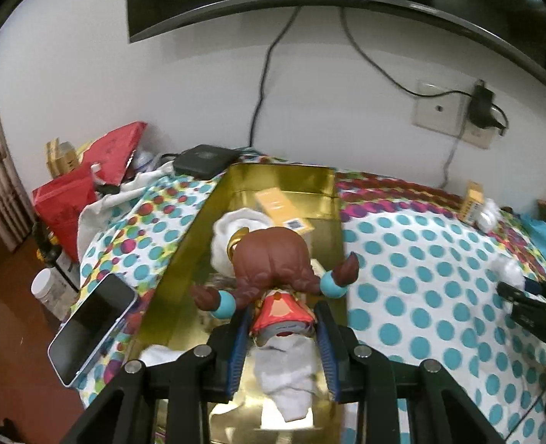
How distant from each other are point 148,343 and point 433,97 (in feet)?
1.624

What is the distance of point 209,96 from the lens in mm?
419

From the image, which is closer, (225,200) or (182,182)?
(225,200)

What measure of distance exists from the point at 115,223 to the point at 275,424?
1.312 ft

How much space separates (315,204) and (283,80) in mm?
233

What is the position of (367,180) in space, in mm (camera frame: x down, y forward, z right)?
(-77, 393, 168)

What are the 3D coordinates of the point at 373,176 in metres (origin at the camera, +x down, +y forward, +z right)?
(-0.089, 0.406, 0.186)

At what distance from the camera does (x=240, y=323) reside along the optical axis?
0.299 ft

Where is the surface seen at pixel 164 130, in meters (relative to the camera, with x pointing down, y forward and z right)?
(-0.226, 0.498, -0.264)

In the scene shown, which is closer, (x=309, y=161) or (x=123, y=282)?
(x=123, y=282)

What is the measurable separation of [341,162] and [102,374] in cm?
48.2

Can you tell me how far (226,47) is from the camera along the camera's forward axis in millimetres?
343

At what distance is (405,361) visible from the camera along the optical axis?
6.22 inches

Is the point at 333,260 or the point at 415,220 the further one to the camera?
the point at 415,220

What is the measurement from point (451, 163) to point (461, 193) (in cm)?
7.3

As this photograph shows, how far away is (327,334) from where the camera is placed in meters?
0.082

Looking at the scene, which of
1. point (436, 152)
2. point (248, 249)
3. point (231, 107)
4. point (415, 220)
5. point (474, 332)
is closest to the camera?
point (248, 249)

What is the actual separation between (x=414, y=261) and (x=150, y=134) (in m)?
0.617

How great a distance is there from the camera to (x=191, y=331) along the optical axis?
0.191m

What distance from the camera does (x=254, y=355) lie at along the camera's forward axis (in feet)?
0.493

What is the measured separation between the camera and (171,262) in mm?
195

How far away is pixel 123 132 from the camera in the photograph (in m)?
0.461

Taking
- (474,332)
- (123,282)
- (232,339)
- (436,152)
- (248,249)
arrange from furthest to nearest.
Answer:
(436,152) → (123,282) → (474,332) → (248,249) → (232,339)
